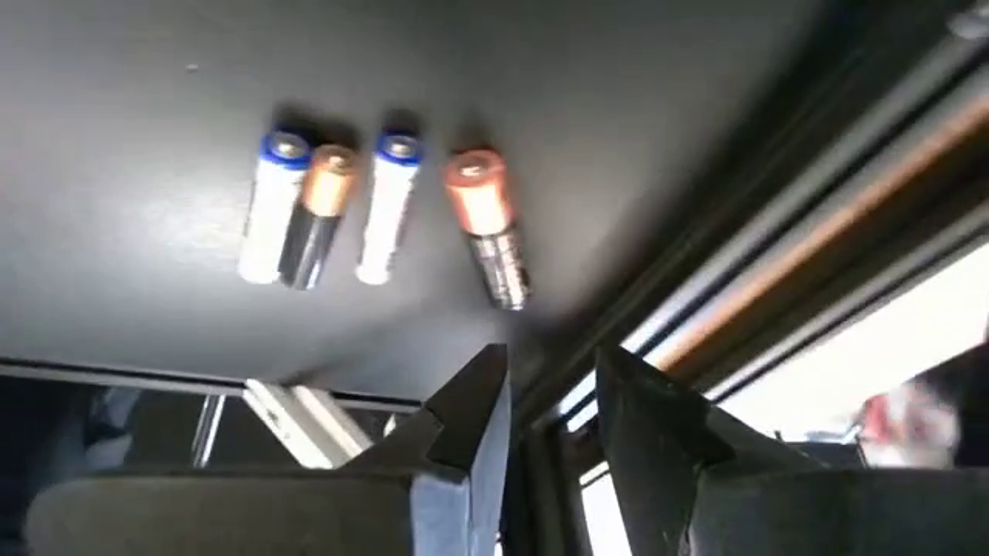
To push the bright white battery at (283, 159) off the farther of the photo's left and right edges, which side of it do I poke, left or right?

left

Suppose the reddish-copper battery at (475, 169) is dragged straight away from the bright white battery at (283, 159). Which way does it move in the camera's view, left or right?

right

